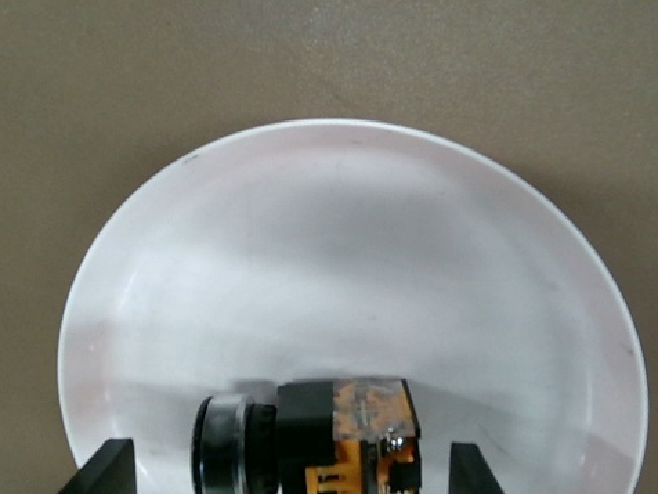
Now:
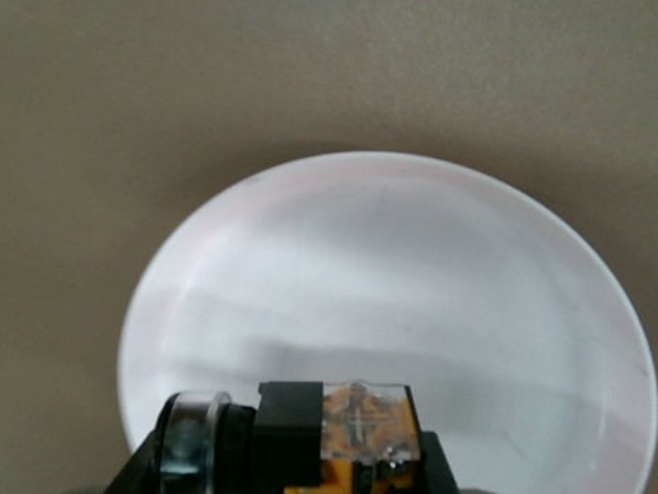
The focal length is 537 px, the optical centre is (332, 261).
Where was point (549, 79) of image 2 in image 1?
[513, 37]
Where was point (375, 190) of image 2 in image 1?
[330, 166]
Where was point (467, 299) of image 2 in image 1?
[437, 283]
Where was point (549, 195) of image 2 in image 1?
[519, 165]
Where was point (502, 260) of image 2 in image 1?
[472, 238]
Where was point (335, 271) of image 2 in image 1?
[291, 259]
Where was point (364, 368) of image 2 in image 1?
[328, 365]
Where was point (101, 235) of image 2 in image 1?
[36, 230]
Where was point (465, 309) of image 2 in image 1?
[434, 294]
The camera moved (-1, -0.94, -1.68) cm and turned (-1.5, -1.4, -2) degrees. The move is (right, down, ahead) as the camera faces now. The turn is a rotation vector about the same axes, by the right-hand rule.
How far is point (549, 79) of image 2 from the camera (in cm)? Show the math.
In image 1: (513, 37)
Lens distortion: small
With the camera's turn undone = (513, 37) rotated by (1.5, 1.4, 2) degrees = (538, 25)
Shift in y = 25 - 79 = -54 px
Pixels from centre = 25 - 261 = -236 px
Depth = (focal length * move down - pixels from centre * move ahead) / shift = (537 * (-0.94) - (-236) * (-1.68)) / (-54) = (-504.78 - 396.48) / (-54) = -901.26 / (-54) = 16.7 cm
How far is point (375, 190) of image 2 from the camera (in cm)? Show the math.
In image 1: (330, 166)
Lens distortion: small
With the camera's turn undone = (330, 166) rotated by (1.5, 1.4, 2) degrees = (347, 152)
Shift in y = 152 - 190 = -38 px
Pixels from centre = 152 - 261 = -109 px
Depth = (focal length * move down - pixels from centre * move ahead) / shift = (537 * (-0.94) - (-109) * (-1.68)) / (-38) = (-504.78 - 183.12) / (-38) = -687.9 / (-38) = 18.1 cm
